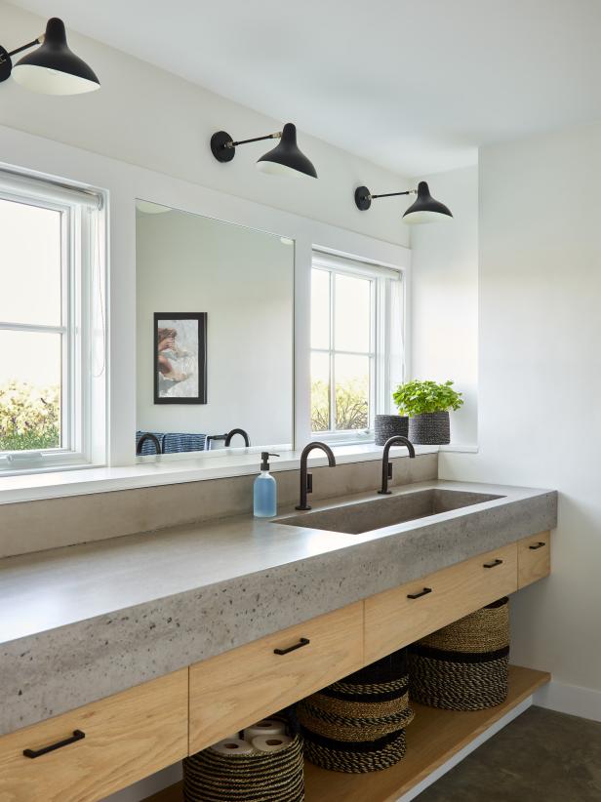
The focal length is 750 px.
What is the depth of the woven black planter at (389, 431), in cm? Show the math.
Edge pixels: (374, 430), (408, 430)
Physical size ≈ 16.6 cm
Apparent size = 408 − 374 = 34 px
Distance = focal length × physical size ÷ apparent size = 750 × 16.6 ÷ 34 = 366.2 cm
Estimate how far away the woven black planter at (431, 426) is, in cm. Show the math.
Edge pixels: (408, 428), (450, 428)
Physical size ≈ 19.7 cm
Apparent size = 450 − 408 = 42 px
Distance = focal length × physical size ÷ apparent size = 750 × 19.7 ÷ 42 = 351.8 cm
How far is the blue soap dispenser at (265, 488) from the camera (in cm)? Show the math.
Edge pixels: (267, 451), (264, 518)
Physical size ≈ 22.7 cm
Apparent size = √((267 − 264)² + (518 − 451)²) = 67 px
Distance = focal length × physical size ÷ apparent size = 750 × 22.7 ÷ 67 = 254.1 cm
